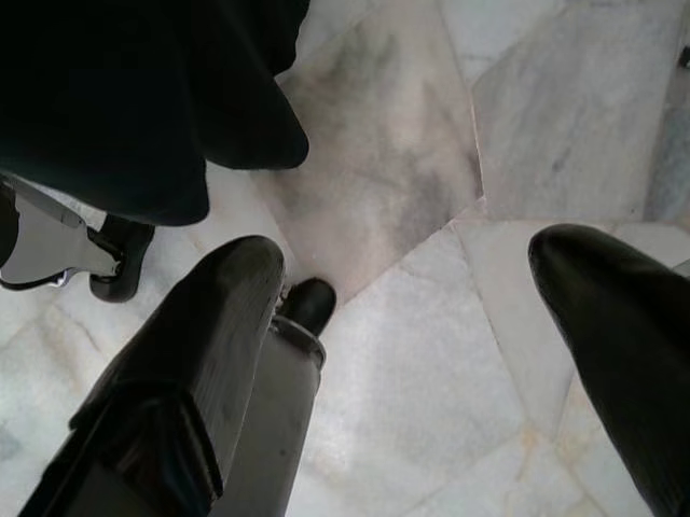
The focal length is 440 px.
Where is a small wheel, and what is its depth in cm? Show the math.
Position in the image: (309, 302)
Edge pixels: (290, 291), (331, 315)
Size in pixels = sqrt((331 - 290)^2 + (315 - 291)^2) = 48 px
Actual size ≈ 6.8 cm
Distance = focal length * actual size / size in pixels = 440 * 6.8 / 48 = 62.3 cm
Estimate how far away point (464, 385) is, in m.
0.660
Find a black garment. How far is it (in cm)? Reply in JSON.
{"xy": [619, 306], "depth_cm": 7.2}
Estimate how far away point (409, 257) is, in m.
0.647
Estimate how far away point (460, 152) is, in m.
0.637
